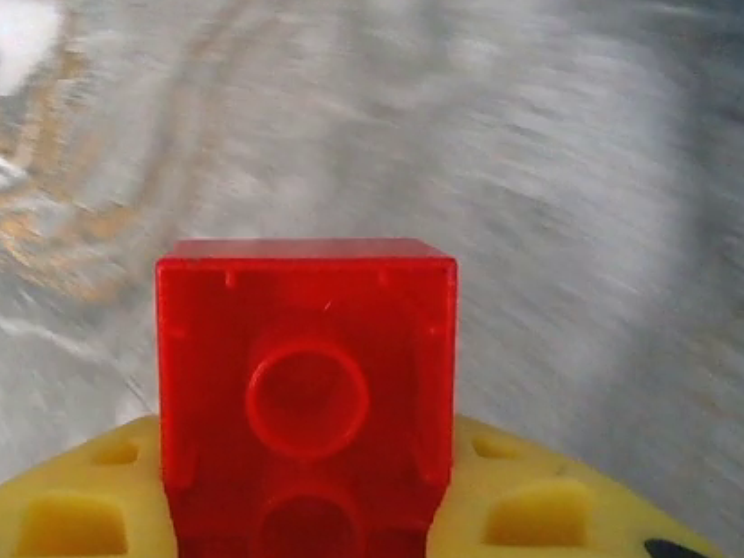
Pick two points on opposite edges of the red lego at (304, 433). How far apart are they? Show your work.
Actual span ≈ 2.8 cm
Endpoints: (161, 433), (450, 433)
Span in the image = 450 − 161 = 289 px
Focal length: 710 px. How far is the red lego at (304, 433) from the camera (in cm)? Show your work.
Distance = focal length × actual span ÷ span in the image = 710 × 2.8 ÷ 289 = 6.9 cm
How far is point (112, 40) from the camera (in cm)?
13.7
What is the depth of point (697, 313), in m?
0.142
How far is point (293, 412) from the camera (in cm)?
6.9
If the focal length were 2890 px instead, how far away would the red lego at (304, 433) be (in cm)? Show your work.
Distance = focal length × actual span ÷ span in the image = 2890 × 2.8 ÷ 289 = 28.0 cm
